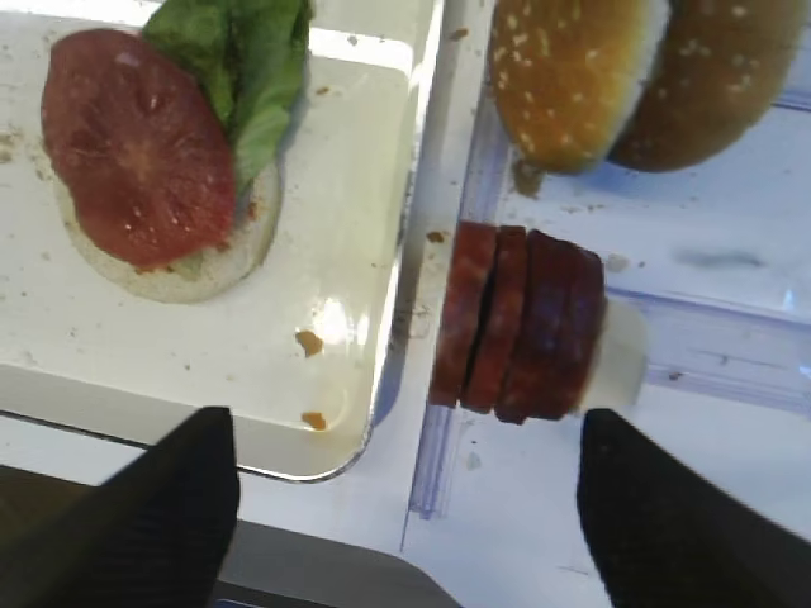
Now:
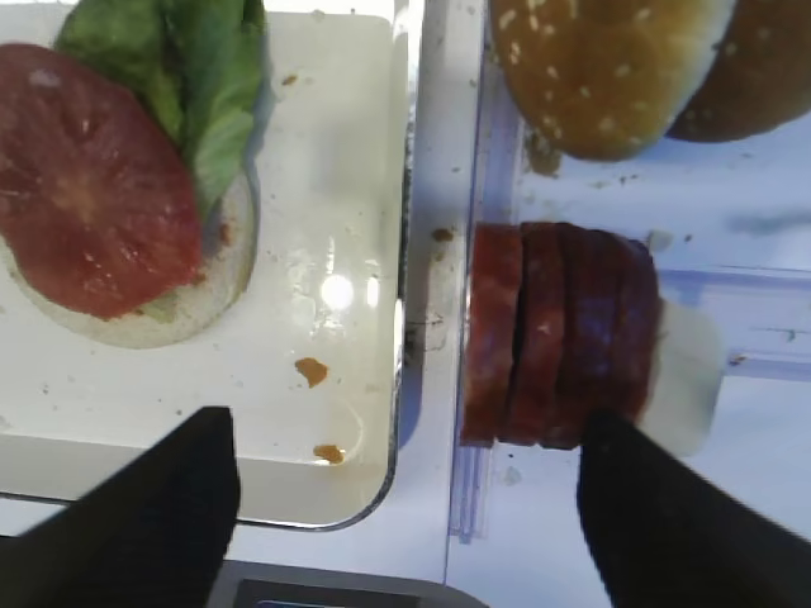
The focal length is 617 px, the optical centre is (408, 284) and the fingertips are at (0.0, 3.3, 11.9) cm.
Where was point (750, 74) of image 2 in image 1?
[676, 113]
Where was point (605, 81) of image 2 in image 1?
[565, 106]
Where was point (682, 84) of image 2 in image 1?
[618, 110]
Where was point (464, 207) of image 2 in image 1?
[456, 213]
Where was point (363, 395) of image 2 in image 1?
[351, 371]
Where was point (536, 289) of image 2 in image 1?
[503, 273]
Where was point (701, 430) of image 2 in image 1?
[628, 407]
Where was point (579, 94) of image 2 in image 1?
[547, 115]
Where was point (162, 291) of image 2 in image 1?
[194, 250]
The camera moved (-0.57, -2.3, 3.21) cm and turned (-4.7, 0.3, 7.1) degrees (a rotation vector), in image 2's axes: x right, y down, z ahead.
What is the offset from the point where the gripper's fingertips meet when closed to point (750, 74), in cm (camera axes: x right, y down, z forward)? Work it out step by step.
In image 1: (676, 113)
Lens distortion: small
Without the rotation = (676, 113) rotated by (4.7, -0.3, -7.1) degrees = (653, 25)
Shift in x = 653 - 750 = -97 px
Pixels from centre = 653 - 408 = 245 px
Depth = (focal length × move right - pixels from centre × move ahead) / shift = (617 × (-0.57) - 245 × 3.21) / (-97) = (-351.69 - 786.45) / (-97) = -1138.14 / (-97) = 11.7 cm
Right of the camera = (x - centre x) × depth / focal length = (750 - 408) × 11.7 / 617 = 6.5 cm
Down from the camera = (y - centre y) × depth / focal length = (74 - 284) × 11.7 / 617 = -4.0 cm
Offset = (right, down, depth) - fingertips = (6.5, -4.0, 11.7) - (0.0, 3.3, 11.9) = (6.5, -7.3, -0.2) cm
Would closing now pinch that exact spot? no
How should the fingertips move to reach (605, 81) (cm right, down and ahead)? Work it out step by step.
In image 1: (565, 106)
Lens distortion: small
Without the rotation = (565, 106) rotated by (4.7, -0.3, -7.1) degrees = (539, 31)
Shift in x = 539 - 605 = -66 px
Pixels from centre = 539 - 408 = 131 px
Depth = (focal length × move right - pixels from centre × move ahead) / shift = (617 × (-0.57) - 131 × 3.21) / (-66) = (-351.69 - 420.51) / (-66) = -772.2 / (-66) = 11.7 cm
Right of the camera = (x - centre x) × depth / focal length = (605 - 408) × 11.7 / 617 = 3.7 cm
Down from the camera = (y - centre y) × depth / focal length = (81 - 284) × 11.7 / 617 = -3.8 cm
Offset = (right, down, depth) - fingertips = (3.7, -3.8, 11.7) - (0.0, 3.3, 11.9) = (3.7, -7.1, -0.2) cm
Would closing now pinch that exact spot? no
